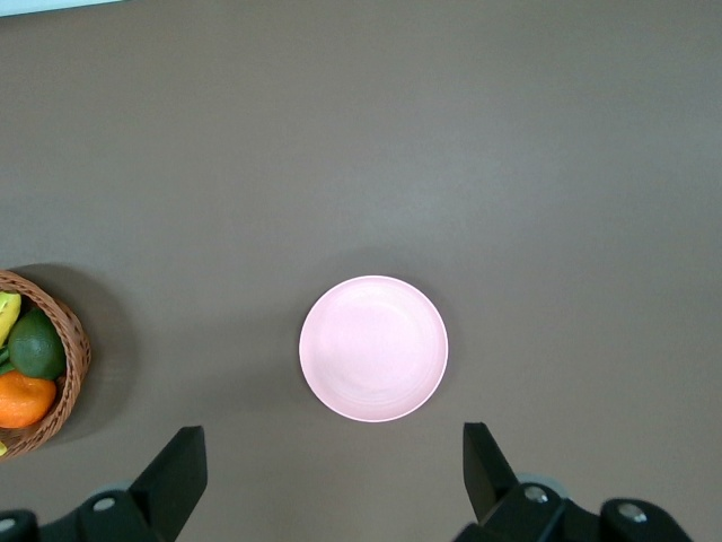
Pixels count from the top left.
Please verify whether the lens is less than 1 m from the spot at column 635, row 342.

Yes

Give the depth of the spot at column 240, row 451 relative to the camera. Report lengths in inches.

24.1 in

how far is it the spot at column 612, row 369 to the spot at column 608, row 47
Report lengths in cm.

43.6 cm

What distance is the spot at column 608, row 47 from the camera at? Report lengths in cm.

57.6 cm

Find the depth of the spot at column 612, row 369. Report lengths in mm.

603 mm

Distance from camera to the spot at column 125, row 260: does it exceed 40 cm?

Yes

